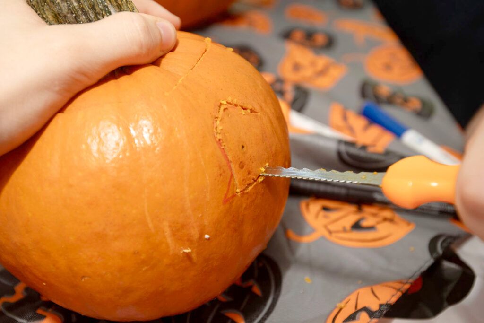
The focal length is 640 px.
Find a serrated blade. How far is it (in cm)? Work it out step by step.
Location: (326, 175)
Opposite edges: (262, 171), (382, 178)
Size in pixels = sqrt((382 - 262)**2 + (178 - 171)**2) = 120 px
Physical size ~ 7.4 cm
Distance from the camera = focal length * physical size / size in pixels = 640 * 7.4 / 120 = 39.5 cm
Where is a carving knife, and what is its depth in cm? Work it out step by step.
Location: (392, 181)
Opposite edges: (262, 171), (455, 184)
Size in pixels = sqrt((455 - 262)**2 + (184 - 171)**2) = 193 px
Physical size ~ 11.2 cm
Distance from the camera = focal length * physical size / size in pixels = 640 * 11.2 / 193 = 37.1 cm
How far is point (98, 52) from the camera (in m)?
0.371
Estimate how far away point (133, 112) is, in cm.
37.2
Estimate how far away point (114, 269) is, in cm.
37.4
